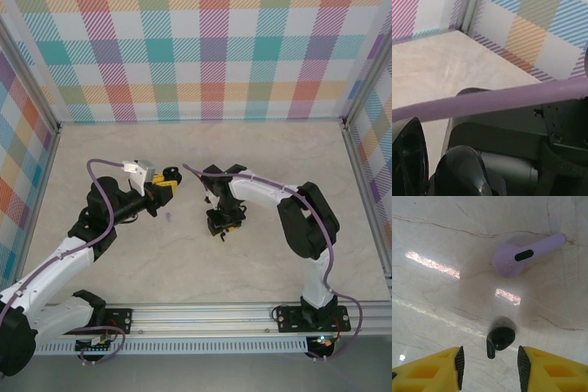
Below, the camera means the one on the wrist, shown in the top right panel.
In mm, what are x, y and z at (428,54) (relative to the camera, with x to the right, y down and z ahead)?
(-124, -87, 737)

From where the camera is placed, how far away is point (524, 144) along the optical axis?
19.6 cm

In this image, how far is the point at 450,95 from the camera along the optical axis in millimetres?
635

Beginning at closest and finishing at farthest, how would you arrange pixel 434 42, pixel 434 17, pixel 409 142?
pixel 409 142 < pixel 434 42 < pixel 434 17

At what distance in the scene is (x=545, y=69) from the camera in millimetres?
862

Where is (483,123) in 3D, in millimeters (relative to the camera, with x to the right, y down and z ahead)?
(-4, 13, 190)

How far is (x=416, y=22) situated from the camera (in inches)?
31.63

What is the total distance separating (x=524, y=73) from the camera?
793 mm

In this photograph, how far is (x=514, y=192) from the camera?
0.202 meters

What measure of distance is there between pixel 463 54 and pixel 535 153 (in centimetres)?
60.3

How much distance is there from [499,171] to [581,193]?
5.1 centimetres

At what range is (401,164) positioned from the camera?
7.7 cm

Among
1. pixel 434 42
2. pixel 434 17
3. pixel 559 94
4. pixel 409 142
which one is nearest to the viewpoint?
pixel 409 142

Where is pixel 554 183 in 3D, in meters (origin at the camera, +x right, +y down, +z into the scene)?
(0.038, 0.051, 0.222)

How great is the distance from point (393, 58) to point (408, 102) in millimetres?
139

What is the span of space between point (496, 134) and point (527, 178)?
3.1cm

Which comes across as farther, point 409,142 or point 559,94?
point 559,94

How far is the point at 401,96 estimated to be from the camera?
587 millimetres

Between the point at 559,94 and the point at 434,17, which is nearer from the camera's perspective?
the point at 559,94

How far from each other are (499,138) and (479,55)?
620 millimetres

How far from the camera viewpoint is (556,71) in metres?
0.847

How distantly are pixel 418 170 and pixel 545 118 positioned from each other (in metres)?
0.132
